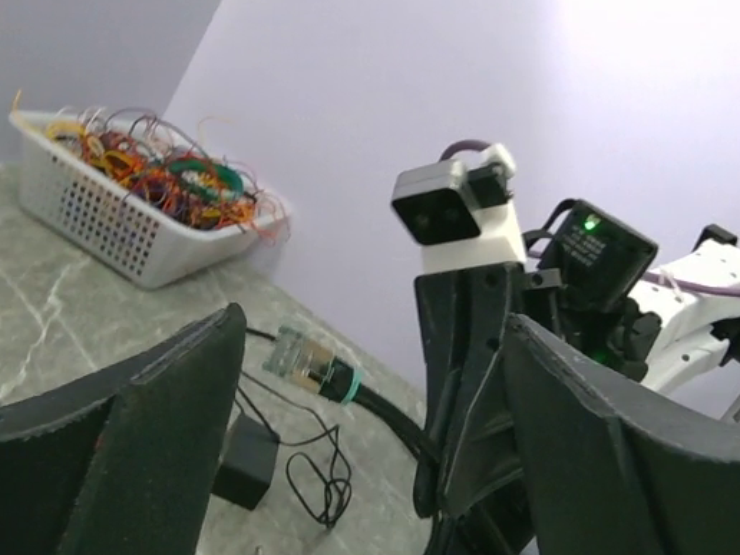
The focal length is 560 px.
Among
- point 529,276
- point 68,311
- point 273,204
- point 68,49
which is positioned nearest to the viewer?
point 529,276

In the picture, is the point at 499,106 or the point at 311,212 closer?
the point at 499,106

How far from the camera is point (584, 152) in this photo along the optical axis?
30.18 inches

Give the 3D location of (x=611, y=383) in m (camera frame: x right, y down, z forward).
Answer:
(0.041, 0.018, 0.094)

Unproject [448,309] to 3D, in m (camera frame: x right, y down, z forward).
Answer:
(0.040, 0.016, 0.289)

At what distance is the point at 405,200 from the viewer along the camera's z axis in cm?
30.1

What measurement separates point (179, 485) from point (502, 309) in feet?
0.639

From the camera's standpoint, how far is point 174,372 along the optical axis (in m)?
0.105

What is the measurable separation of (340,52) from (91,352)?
56.7 cm

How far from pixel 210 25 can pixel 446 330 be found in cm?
81.7

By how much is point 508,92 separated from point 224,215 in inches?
16.94

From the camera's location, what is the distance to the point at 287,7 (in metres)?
0.864

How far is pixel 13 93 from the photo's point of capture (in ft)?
2.289

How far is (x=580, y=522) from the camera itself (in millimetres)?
86

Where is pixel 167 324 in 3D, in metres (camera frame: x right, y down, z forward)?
(-0.223, 0.052, 0.630)

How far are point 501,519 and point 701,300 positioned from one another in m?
0.272

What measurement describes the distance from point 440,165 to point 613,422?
0.774 feet

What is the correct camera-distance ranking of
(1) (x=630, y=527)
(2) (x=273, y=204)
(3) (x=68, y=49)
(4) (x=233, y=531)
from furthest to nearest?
1. (2) (x=273, y=204)
2. (3) (x=68, y=49)
3. (4) (x=233, y=531)
4. (1) (x=630, y=527)

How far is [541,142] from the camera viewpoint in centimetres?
78.1

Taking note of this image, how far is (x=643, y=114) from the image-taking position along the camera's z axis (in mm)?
736

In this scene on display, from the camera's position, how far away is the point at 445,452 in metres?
0.237

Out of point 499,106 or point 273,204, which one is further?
point 273,204

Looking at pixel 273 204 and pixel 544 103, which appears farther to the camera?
pixel 273 204
